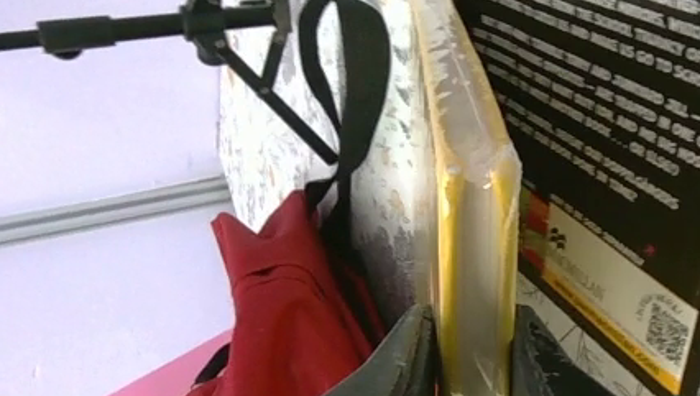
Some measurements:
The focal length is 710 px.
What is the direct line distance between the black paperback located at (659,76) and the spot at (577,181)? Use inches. 1.9 in
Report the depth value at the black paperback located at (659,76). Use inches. 6.2 in
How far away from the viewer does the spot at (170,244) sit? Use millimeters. 1063 mm
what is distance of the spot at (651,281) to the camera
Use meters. 0.175 m
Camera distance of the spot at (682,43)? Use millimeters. 149 mm
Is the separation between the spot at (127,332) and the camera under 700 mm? no
